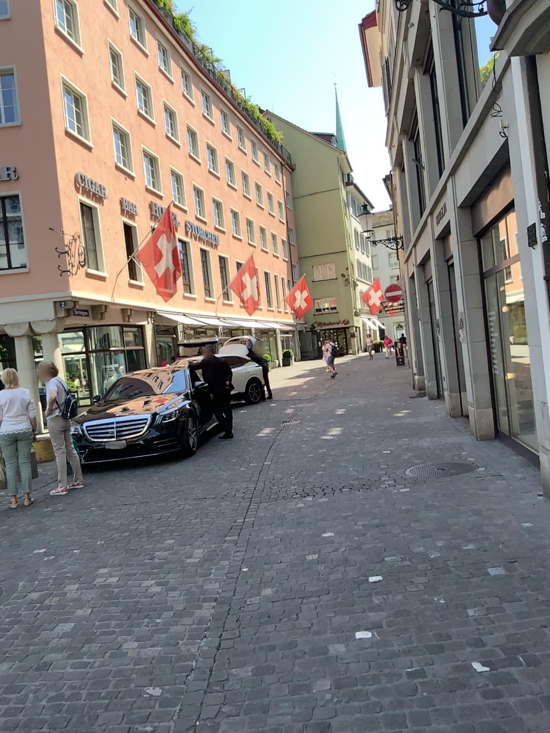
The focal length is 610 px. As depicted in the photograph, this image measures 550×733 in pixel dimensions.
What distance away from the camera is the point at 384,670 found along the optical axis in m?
2.72

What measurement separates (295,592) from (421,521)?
1.50 m

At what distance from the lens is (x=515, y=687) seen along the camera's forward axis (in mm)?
2463

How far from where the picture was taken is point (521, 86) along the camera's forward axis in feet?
14.3

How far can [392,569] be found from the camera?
3.91 m

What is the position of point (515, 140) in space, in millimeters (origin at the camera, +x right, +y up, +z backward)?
(1772, 1658, -4535)

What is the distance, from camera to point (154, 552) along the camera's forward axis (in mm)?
4746

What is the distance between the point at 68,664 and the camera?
10.2 feet

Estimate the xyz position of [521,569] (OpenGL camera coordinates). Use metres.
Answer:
(1.47, -1.23, -3.68)

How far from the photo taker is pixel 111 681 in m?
2.89

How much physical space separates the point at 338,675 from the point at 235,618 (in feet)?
2.95

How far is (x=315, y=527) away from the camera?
497 cm

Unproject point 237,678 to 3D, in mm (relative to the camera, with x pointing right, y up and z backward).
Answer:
(-176, -1444, -2816)

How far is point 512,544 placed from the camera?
162 inches
